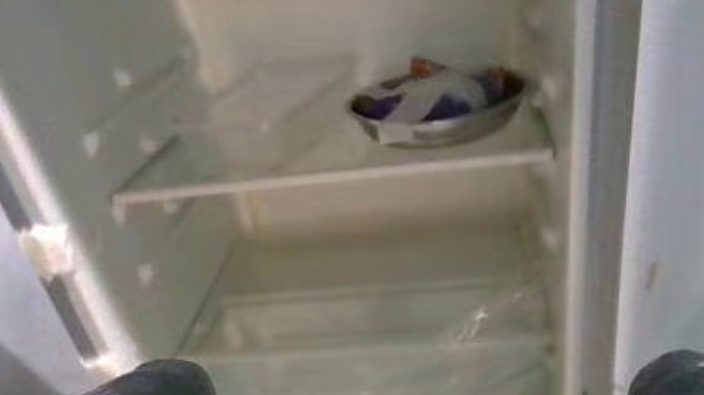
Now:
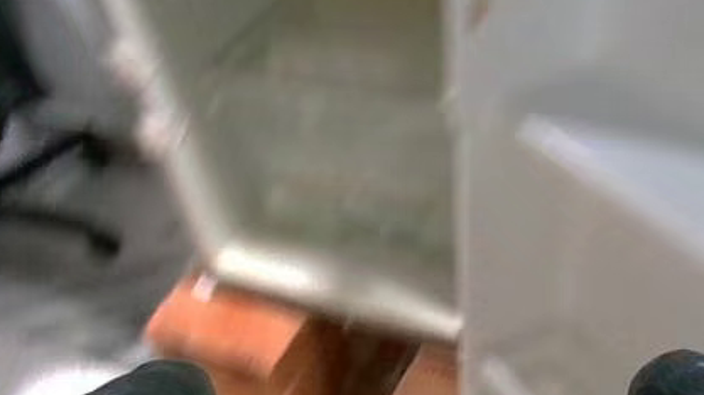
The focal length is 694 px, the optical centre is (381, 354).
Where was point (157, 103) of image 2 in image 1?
out of view
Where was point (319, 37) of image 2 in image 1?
[272, 295]
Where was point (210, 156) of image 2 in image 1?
out of view
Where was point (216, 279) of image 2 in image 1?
out of view
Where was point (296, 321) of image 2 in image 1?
out of view
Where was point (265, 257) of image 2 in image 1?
out of view
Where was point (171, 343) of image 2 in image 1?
out of view
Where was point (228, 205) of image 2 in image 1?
out of view
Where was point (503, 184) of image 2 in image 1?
out of view
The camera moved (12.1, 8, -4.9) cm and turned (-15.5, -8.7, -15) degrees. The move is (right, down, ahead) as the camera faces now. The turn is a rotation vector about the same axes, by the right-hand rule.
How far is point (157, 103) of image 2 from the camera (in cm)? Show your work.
Same point in image 1: out of view, so can't triangulate
Depth by eye ≈ 72.2 cm
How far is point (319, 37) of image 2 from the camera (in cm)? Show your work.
Same point in image 1: (272, 295)
Lens distortion: small
Without the rotation = (272, 295) rotated by (15.5, 8.7, 15) degrees = (420, 86)
Disparity in x = 420 - 319 = 101 px
Pixels from centre = 420 - 381 = 39 px
Depth = (focal length * move right - pixels from centre * move ahead) / disparity = (694 * 12.1 - 39 * (-4.9)) / 101 = (8397.4 - (-191.1)) / 101 = 8588.5 / 101 = 85.0 cm
